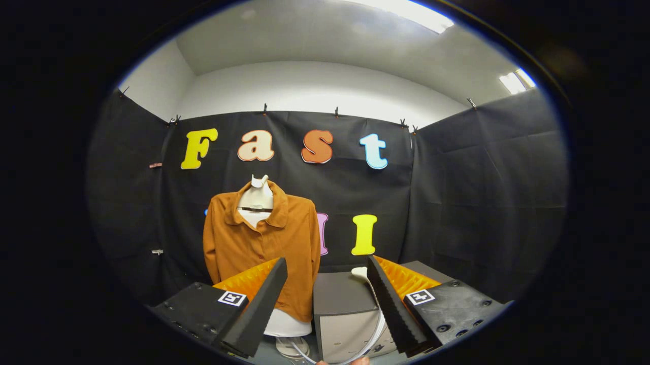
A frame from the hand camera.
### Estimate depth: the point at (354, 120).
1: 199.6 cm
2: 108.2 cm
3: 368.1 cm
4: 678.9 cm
2

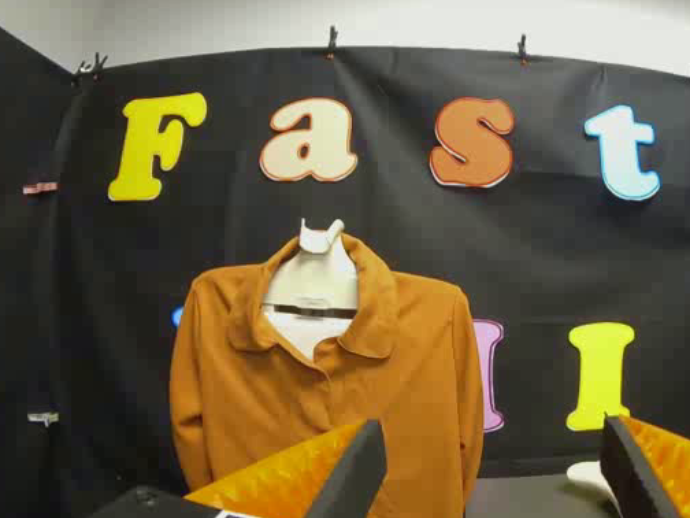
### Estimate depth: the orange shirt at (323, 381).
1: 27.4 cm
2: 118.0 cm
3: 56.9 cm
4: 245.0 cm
3

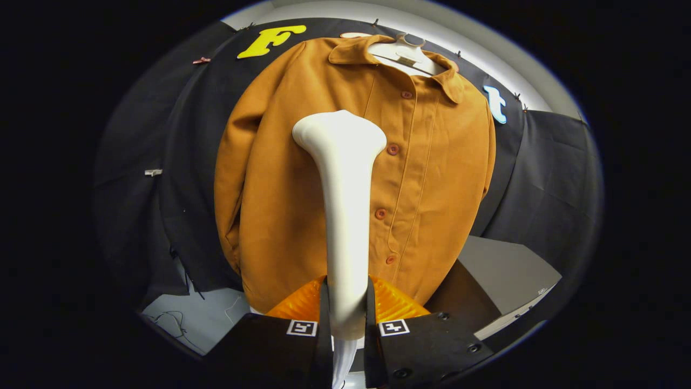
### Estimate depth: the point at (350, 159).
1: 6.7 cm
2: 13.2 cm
2

